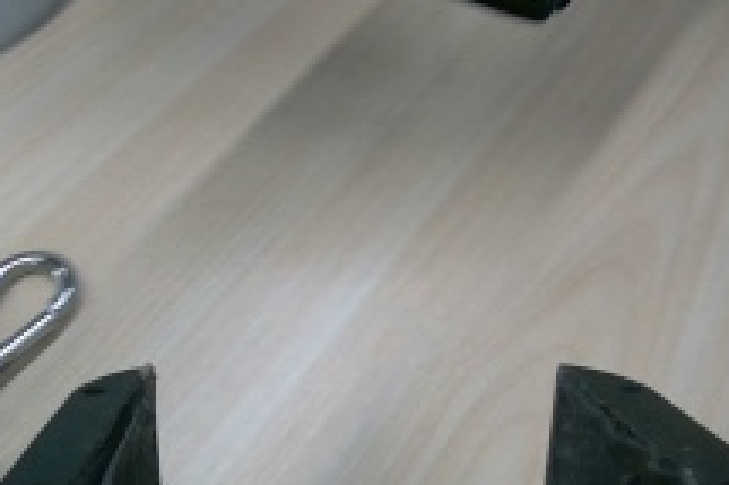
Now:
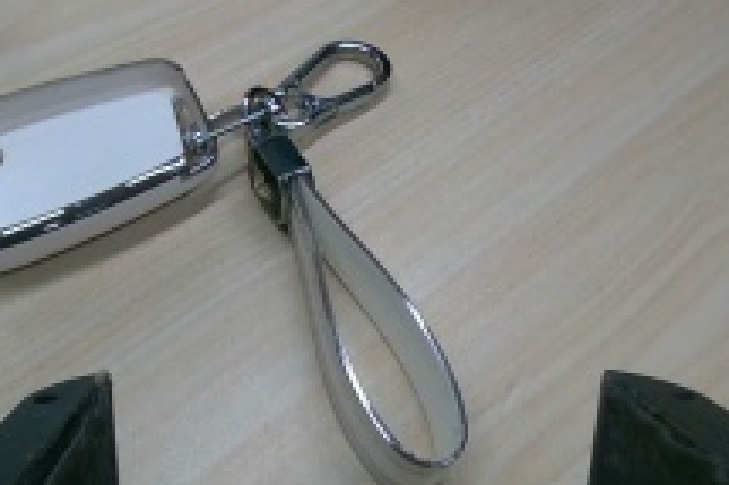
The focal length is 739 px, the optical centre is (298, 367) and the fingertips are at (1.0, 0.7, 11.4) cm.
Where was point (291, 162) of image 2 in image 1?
out of view
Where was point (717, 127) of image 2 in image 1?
[465, 254]
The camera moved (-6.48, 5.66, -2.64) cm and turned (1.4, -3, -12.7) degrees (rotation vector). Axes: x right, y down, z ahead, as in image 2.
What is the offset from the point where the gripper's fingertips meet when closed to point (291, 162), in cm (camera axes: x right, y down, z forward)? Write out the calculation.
Match in image 1: out of view, so can't triangulate
Depth by eye ≈ 17.0 cm
Right of the camera = (x - centre x) · depth / focal length = (291 - 298) · 17.0 / 739 = -0.2 cm
Down from the camera = (y - centre y) · depth / focal length = (162 - 367) · 17.0 / 739 = -4.7 cm
Offset = (right, down, depth) - fingertips = (-0.2, -4.7, 17.0) - (1.0, 0.7, 11.4) = (-1.2, -5.4, 5.6) cm
Is that point where the fingertips would close? no
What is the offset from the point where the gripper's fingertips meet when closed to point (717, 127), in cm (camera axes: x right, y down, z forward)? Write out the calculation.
Match in image 1: (465, 254)
Lens distortion: small
With the camera's turn undone = (465, 254) rotated by (-1.4, 3, 12.7) degrees = (524, 315)
Shift in x = 524 - 717 = -193 px
Pixels from centre = 524 - 298 = 226 px
Depth = (focal length · move right - pixels from centre · move ahead) / shift = (739 · (-6.48) - 226 · (-2.64)) / (-193) = (-4788.72 - (-596.64)) / (-193) = -4192.08 / (-193) = 21.7 cm
Right of the camera = (x - centre x) · depth / focal length = (717 - 298) · 21.7 / 739 = 12.3 cm
Down from the camera = (y - centre y) · depth / focal length = (127 - 367) · 21.7 / 739 = -7.0 cm
Offset = (right, down, depth) - fingertips = (12.3, -7.0, 21.7) - (1.0, 0.7, 11.4) = (11.3, -7.7, 10.3) cm
Is that point where the fingertips would close? no
